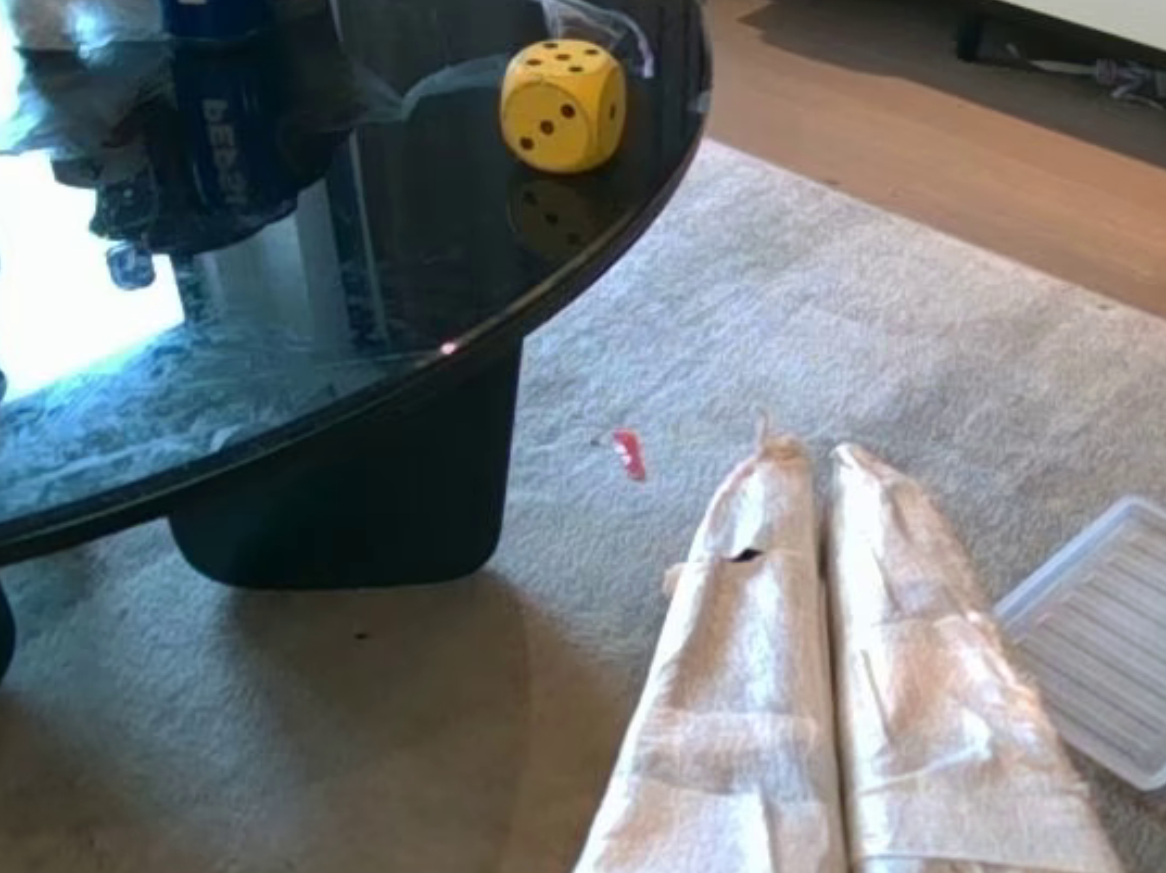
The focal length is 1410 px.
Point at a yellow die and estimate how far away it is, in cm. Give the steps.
Position in the image: (559, 96)
Opposite edges: (562, 40), (562, 172)
Size in pixels = 172 - 40 = 132 px
Real size ≈ 6.4 cm
Depth = focal length * real size / size in pixels = 1410 * 6.4 / 132 = 68.4 cm
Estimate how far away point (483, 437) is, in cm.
102.8
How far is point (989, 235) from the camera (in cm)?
155.3
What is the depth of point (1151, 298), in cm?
146.1
